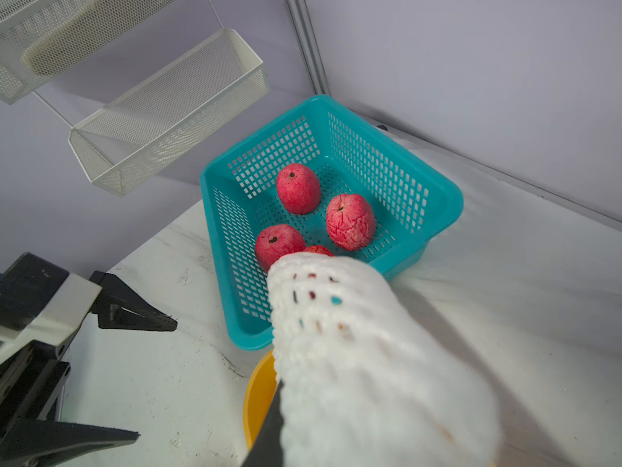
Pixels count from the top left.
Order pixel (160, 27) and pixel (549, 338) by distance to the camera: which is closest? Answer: pixel (549, 338)
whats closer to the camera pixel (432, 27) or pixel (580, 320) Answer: pixel (580, 320)
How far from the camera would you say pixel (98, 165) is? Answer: 441 millimeters
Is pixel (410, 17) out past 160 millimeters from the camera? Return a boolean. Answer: true
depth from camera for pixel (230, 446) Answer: 299 millimeters
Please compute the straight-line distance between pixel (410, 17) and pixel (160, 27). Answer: 414 millimeters
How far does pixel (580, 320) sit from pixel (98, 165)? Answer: 675 millimeters
